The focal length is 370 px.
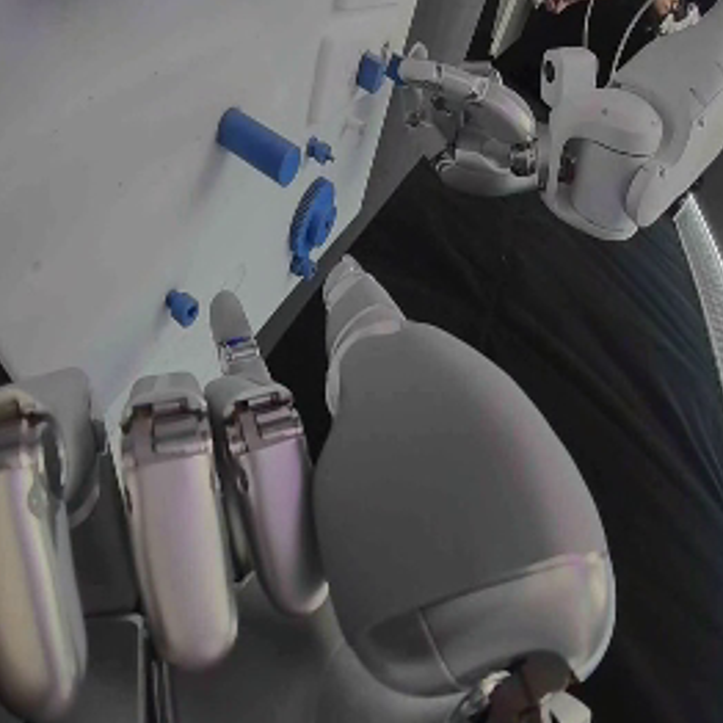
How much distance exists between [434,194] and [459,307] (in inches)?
16.06

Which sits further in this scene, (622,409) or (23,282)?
(622,409)

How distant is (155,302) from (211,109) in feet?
0.25

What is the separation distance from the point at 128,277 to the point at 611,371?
58.06 inches

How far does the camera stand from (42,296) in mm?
97

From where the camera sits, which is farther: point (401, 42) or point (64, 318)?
point (401, 42)

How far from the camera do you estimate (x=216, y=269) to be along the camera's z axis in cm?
20.2

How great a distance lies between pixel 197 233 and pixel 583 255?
1741 millimetres

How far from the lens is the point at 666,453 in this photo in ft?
3.67

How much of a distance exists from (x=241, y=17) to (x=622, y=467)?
52.53 inches

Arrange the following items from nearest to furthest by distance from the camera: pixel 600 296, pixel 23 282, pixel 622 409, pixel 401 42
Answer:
pixel 23 282 < pixel 401 42 < pixel 622 409 < pixel 600 296

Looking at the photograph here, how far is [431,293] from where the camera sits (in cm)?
103.8

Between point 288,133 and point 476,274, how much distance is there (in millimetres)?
1019

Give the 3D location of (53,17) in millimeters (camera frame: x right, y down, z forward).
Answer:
(-84, -75, 62)

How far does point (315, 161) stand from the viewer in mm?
280

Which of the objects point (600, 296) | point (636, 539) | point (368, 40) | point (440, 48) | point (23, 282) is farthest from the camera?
point (600, 296)

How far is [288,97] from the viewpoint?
0.20m

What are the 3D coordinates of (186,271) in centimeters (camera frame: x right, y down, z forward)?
(-9.0, -3.6, 17.5)

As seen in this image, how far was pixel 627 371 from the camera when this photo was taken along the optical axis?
48.74 inches

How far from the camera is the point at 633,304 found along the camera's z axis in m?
1.47

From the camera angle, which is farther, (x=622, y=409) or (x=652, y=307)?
(x=652, y=307)

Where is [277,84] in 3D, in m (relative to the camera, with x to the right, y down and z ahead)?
(-0.046, -0.122, 0.178)

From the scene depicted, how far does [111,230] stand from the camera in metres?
0.12
